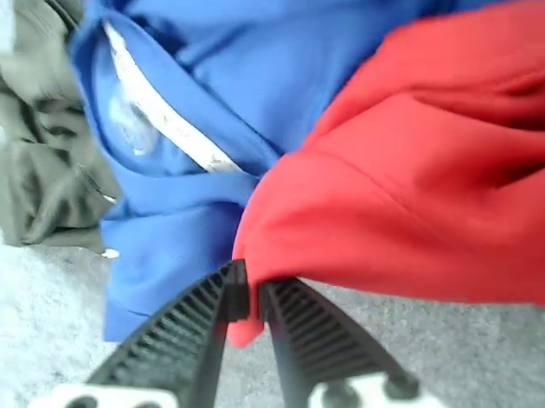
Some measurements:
* **closest to lens, the blue shirt near (x=214, y=92) or the olive shirt near (x=40, y=168):** the blue shirt
* **closest to lens, the point at (x=26, y=181) or the point at (x=198, y=261):** the point at (x=198, y=261)
* **closest to lens, the point at (x=301, y=323) or the point at (x=442, y=379):** the point at (x=301, y=323)
* **closest to lens, the point at (x=127, y=318) or the point at (x=35, y=296):** the point at (x=127, y=318)
* **the point at (x=528, y=377) depth from viewpoint:** 18.4 cm
